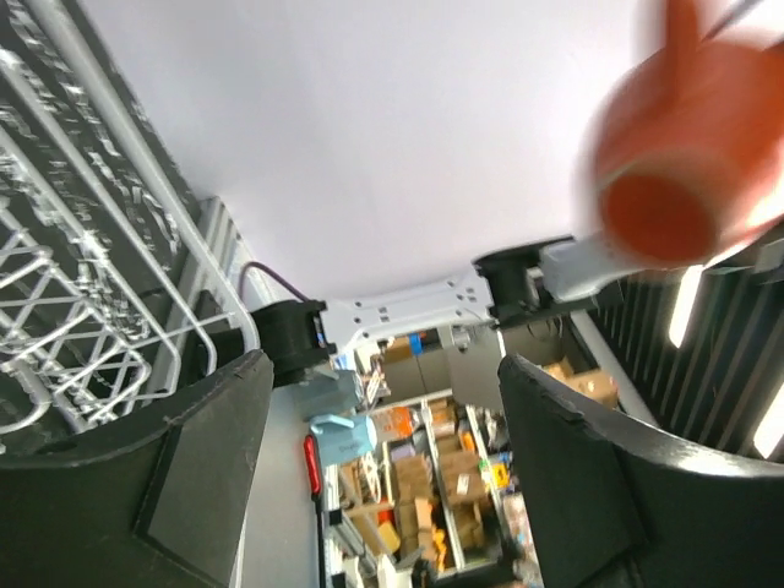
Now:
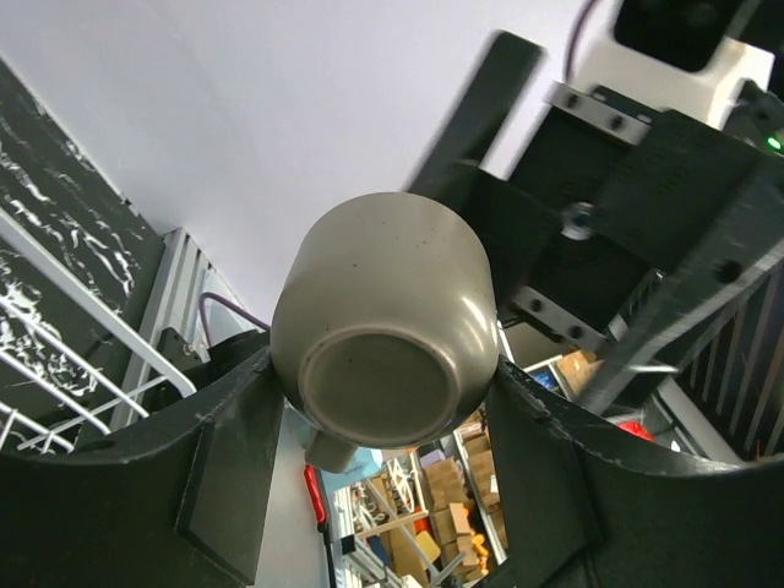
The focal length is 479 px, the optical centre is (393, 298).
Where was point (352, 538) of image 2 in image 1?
[339, 511]
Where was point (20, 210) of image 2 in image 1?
[95, 162]
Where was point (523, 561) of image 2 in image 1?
on the gripper
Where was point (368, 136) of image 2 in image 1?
[408, 134]
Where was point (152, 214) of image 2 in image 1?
[194, 180]
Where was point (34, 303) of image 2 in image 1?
[106, 250]
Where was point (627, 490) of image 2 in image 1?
on the gripper
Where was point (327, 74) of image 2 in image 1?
[381, 70]
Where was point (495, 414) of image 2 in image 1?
on the gripper
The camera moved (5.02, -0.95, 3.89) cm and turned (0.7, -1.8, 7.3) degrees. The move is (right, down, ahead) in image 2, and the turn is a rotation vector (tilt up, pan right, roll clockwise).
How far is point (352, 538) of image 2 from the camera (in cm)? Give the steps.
Same point in image 1: (339, 511)
Lens distortion: small
With the camera's turn undone = (339, 511) rotated by (-0.7, 1.8, -7.3) degrees = (382, 522)
Parallax in x = 382 − 352 = 30 px
Pixels from centre = 382 − 393 = -11 px
Depth = (focal length × move right − pixels from centre × move ahead) / parallax = (479 × 5.02 − (-11) × 3.89) / 30 = (2404.58 − (-42.79)) / 30 = 2447.37 / 30 = 81.6 cm
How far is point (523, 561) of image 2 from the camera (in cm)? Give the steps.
Same point in image 1: it moves with the camera, so can't triangulate
Depth ≈ 10.5 cm
